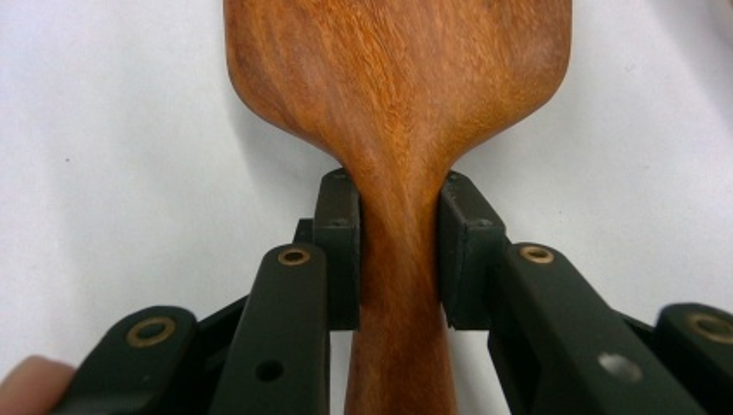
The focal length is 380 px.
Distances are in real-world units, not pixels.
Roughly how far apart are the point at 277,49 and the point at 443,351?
0.279 feet

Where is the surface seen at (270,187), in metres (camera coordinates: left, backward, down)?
(0.029, -0.115, -0.006)

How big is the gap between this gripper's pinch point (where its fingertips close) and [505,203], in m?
0.036

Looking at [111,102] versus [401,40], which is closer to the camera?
[401,40]

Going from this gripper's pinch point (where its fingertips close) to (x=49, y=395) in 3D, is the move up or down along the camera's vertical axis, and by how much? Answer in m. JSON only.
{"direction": "down", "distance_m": 0.017}

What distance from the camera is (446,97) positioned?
9.2cm

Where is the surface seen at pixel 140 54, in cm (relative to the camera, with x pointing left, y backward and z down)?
(7.4, -12.3, -5.1)

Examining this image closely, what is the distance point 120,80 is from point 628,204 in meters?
0.167

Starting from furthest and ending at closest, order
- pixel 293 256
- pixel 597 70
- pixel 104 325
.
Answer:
pixel 597 70 → pixel 104 325 → pixel 293 256

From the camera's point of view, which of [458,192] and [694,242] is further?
[694,242]

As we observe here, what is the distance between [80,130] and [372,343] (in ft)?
0.364

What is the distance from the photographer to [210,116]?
11.9cm

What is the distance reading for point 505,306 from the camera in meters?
0.074

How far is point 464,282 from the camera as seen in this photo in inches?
3.22

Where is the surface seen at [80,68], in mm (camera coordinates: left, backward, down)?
(93, -121, -46)

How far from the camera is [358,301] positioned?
0.279ft

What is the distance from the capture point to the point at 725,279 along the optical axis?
0.112 metres

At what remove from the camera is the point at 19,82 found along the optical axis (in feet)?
0.393

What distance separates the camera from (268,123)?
0.116 meters

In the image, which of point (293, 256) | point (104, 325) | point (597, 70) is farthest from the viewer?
point (597, 70)

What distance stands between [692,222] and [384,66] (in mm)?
107

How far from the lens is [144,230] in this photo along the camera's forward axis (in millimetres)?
111

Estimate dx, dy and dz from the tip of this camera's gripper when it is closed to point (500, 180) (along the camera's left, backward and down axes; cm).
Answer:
(-3.3, -0.5, -1.7)

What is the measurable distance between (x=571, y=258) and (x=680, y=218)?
0.038 meters

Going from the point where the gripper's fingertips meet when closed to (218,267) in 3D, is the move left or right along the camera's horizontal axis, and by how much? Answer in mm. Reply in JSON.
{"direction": "left", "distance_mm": 52}
